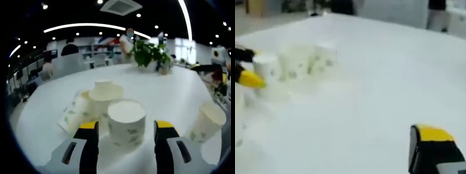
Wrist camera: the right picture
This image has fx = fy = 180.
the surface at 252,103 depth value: 325 mm.
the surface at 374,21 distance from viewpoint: 1102 mm.
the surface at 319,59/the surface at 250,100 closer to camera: The surface at 250,100.
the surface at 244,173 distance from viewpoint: 196 mm.
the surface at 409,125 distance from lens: 324 mm.
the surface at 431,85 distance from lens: 449 mm.
